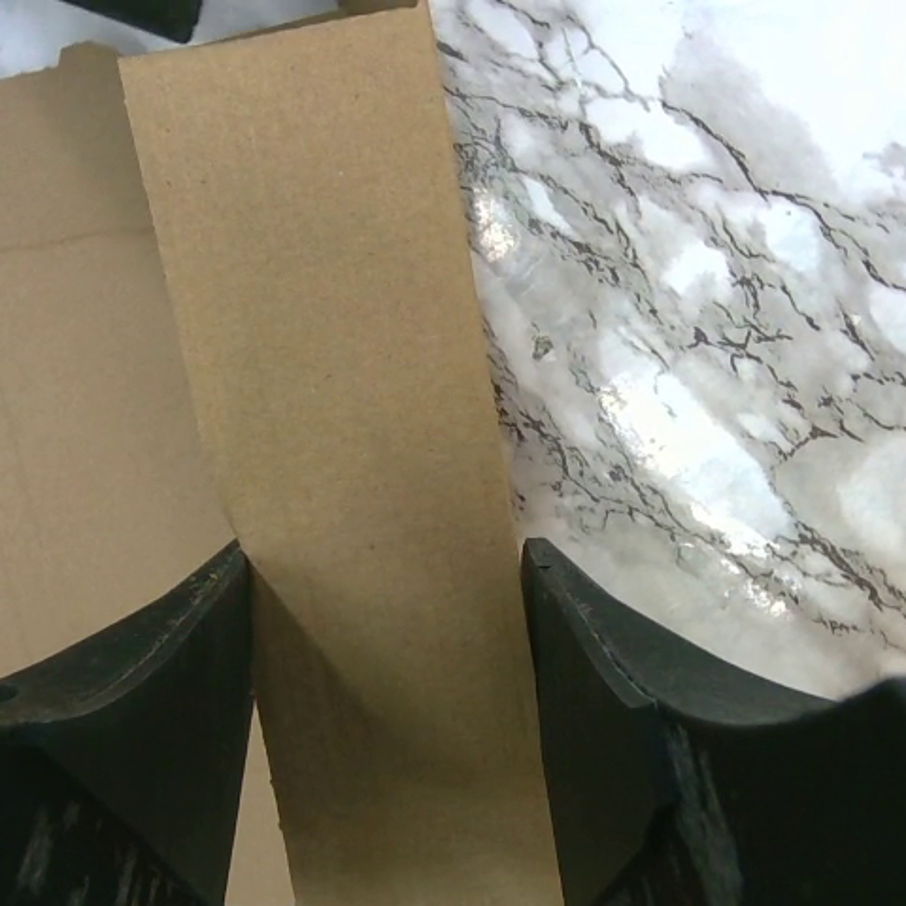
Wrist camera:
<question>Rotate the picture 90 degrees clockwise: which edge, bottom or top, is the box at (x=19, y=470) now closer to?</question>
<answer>top</answer>
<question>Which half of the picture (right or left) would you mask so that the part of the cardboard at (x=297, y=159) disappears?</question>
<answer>left</answer>
